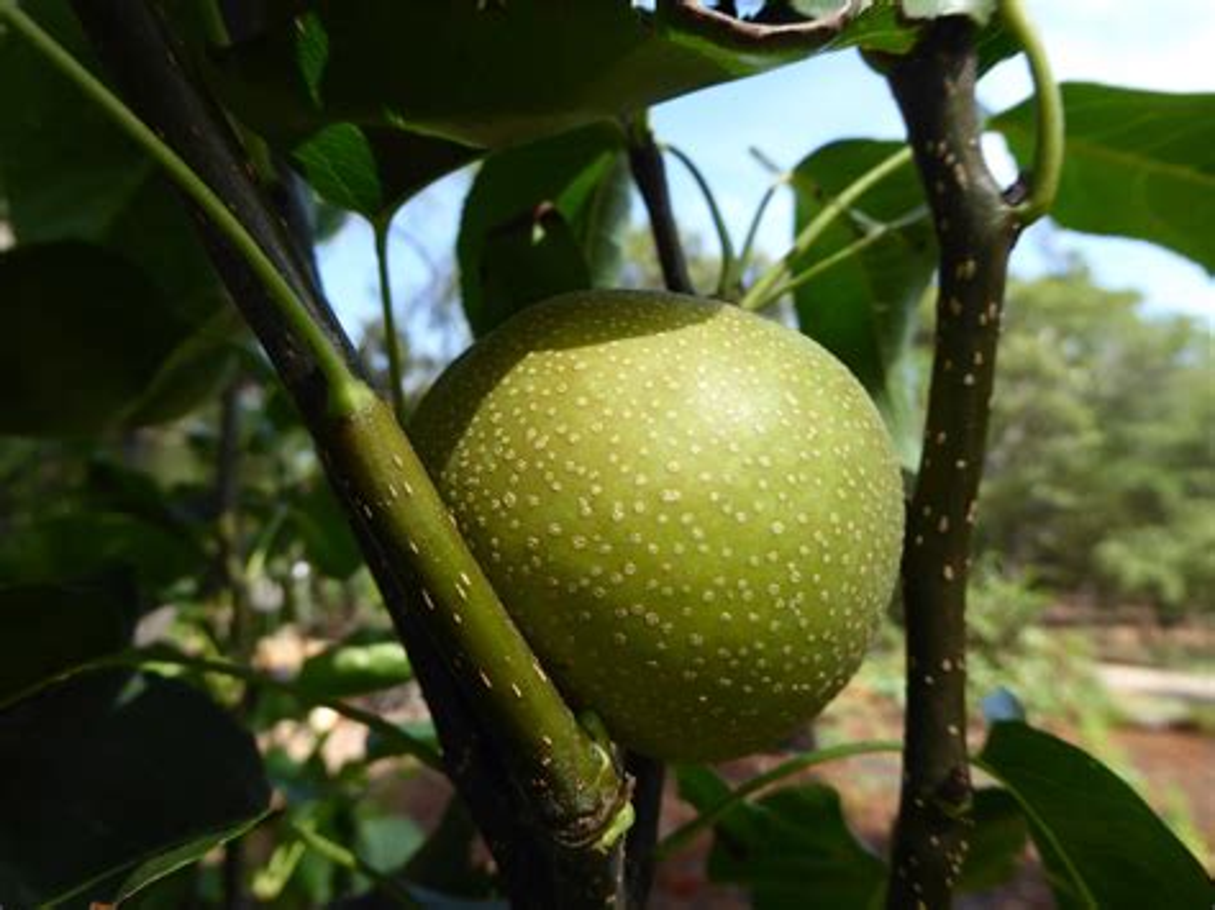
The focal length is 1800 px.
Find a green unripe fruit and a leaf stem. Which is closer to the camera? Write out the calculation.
Green unripe fruit: at (670, 513), depth ≈ 23.9 cm
Leaf stem: at (765, 783), depth ≈ 29.5 cm
Comparison: 23.9 < 29.5
Closer: green unripe fruit
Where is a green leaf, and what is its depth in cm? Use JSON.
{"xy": [867, 278], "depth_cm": 35.0}
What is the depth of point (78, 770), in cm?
28.2
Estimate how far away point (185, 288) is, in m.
0.385
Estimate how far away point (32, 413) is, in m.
0.345
